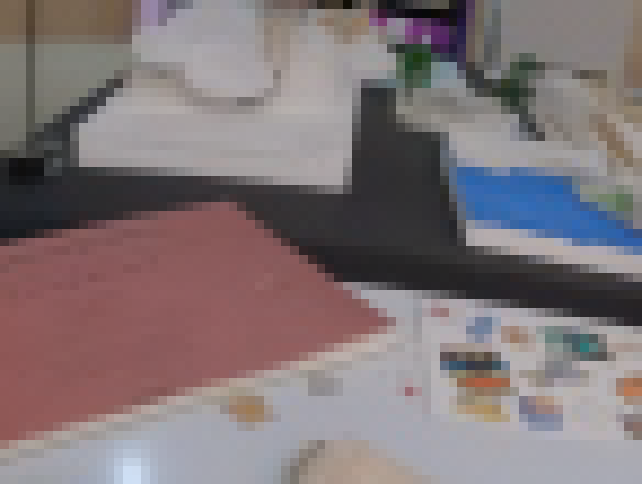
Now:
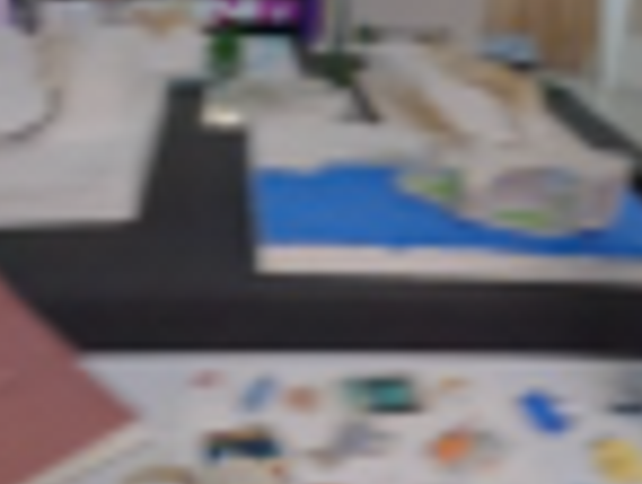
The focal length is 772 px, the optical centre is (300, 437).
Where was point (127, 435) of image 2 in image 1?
[383, 338]
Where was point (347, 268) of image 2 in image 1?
[537, 252]
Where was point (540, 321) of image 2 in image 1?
out of view
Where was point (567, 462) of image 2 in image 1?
out of view
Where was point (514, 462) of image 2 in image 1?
out of view
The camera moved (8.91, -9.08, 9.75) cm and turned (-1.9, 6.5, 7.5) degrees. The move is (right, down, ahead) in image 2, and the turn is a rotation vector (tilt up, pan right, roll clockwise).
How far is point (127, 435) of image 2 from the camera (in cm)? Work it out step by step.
Same point in image 1: (383, 338)
Lens distortion: small
Without the rotation = (383, 338) rotated by (1.9, -6.5, -7.5) degrees = (280, 308)
Disparity in x = 280 - 127 = 153 px
Pixels from centre = 280 - 300 = -20 px
Depth = (focal length · move right - pixels from centre · move ahead) / disparity = (772 · 8.91 - (-20) · 9.75) / 153 = (6878.52 - (-195)) / 153 = 7073.52 / 153 = 46.2 cm
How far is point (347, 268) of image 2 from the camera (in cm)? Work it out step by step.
Same point in image 1: (537, 252)
Lens distortion: too large to triangulate
Depth ≈ 68.0 cm
